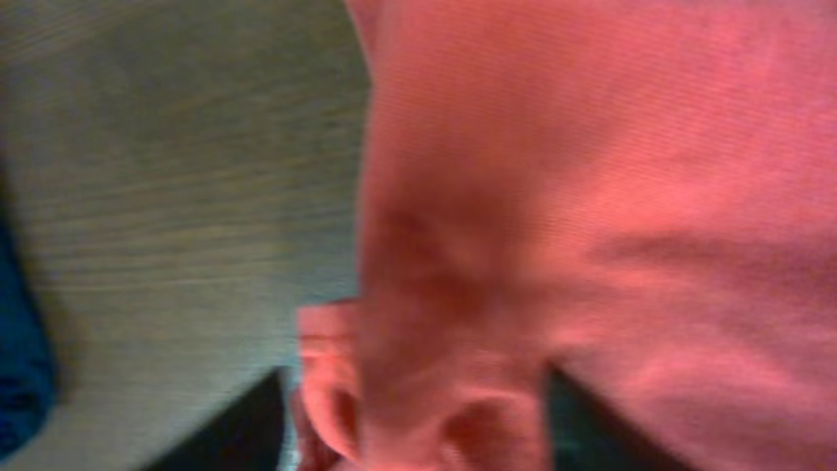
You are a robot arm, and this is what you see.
Input: Would the horizontal pixel coordinate of the centre be larger than that of the dark navy garment at (28, 370)?
Output: yes
Input: Pulling the cloth at (599, 182) toward the side edge of the photo it's farthest from: left or right?
Output: left
Input: Would shoving the dark navy garment at (28, 370) leftward bring it closer to the middle of the picture?
Output: no
